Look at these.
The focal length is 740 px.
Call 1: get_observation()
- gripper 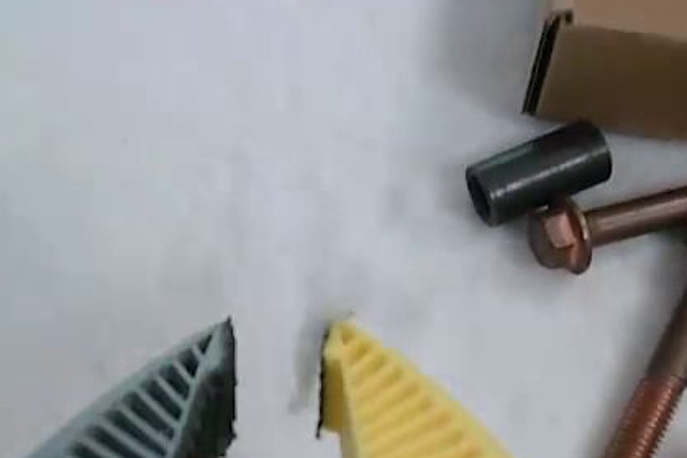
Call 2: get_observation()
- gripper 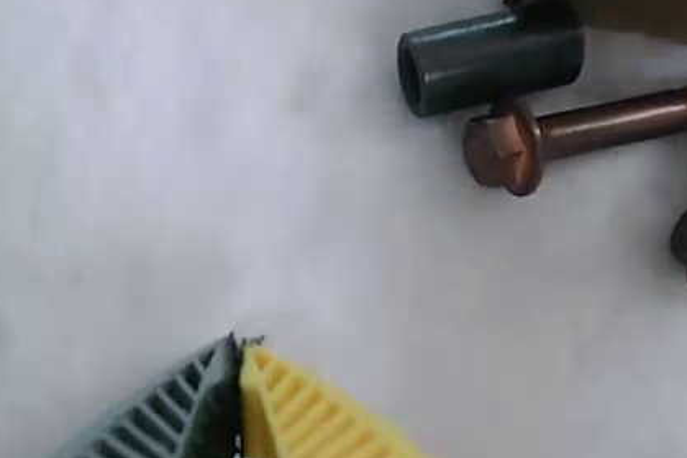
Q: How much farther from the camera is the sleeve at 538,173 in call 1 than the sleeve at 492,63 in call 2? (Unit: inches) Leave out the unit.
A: 2.0
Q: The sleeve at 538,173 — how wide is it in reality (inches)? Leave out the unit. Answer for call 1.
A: 0.7
